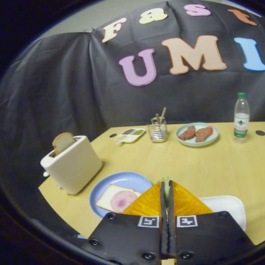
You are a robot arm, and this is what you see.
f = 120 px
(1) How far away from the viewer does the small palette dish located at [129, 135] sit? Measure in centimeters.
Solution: It's roughly 69.8 centimeters from the lens.
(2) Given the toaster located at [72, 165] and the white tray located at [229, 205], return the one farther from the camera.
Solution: The toaster, I'd say.
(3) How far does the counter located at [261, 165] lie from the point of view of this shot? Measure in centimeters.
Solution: The depth is 19.7 centimeters.
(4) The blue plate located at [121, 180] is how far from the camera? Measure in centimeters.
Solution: 37.0 centimeters, roughly.
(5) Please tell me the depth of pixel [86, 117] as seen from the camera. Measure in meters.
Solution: It's 1.023 meters away.
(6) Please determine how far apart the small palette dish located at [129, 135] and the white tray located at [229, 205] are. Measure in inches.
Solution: About 24.0 inches apart.
